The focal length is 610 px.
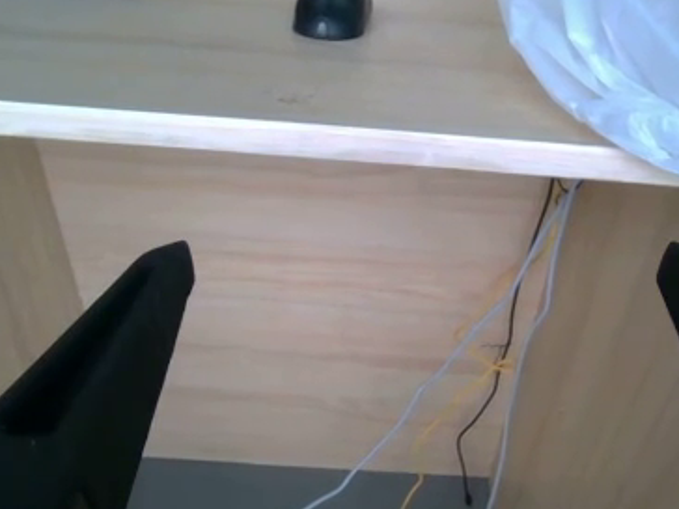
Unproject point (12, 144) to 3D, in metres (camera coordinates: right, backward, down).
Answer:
(-0.394, -0.773, -0.132)

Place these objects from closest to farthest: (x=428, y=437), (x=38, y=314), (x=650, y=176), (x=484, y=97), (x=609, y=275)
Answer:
(x=650, y=176), (x=484, y=97), (x=609, y=275), (x=38, y=314), (x=428, y=437)

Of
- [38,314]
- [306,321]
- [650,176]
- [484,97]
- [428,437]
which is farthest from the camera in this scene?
[428,437]

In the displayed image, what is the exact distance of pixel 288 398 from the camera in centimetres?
105.6

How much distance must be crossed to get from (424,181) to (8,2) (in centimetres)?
48.8

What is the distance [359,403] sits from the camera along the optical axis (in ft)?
3.44

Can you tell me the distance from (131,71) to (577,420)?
61.5 cm

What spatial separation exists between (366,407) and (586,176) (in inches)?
31.85

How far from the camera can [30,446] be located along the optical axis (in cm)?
8.0

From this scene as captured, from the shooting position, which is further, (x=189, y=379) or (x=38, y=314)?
(x=189, y=379)

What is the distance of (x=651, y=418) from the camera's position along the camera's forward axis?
544 millimetres

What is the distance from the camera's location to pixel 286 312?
94.5 cm

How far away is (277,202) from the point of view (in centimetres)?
83.4

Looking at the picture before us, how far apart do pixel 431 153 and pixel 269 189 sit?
53.5cm

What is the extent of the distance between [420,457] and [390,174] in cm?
56.9

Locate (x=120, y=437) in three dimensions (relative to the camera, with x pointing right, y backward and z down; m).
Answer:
(-0.034, -0.097, 0.029)

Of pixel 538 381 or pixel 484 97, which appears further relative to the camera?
pixel 538 381

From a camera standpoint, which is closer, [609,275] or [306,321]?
[609,275]

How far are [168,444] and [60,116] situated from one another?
0.97 meters

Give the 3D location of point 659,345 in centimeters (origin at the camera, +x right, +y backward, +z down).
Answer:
(29.4, -54.0, 8.4)

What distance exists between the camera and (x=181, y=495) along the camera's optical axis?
43.74 inches

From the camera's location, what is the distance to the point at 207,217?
858mm

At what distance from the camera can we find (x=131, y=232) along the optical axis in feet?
2.90
